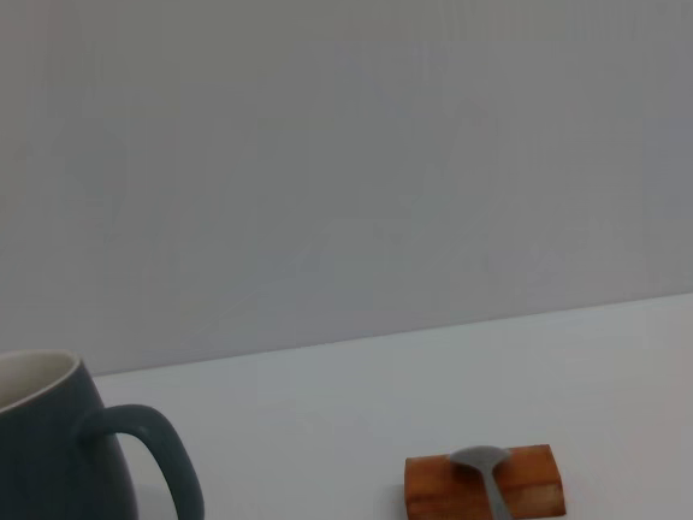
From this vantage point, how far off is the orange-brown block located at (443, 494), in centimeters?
28.2 cm.

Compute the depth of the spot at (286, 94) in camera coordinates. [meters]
0.469 m.

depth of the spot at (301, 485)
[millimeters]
339 mm.

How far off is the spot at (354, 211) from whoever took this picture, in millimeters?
493 mm.

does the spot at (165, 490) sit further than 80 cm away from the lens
No.

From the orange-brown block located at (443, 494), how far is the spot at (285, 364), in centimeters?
23.1 cm.

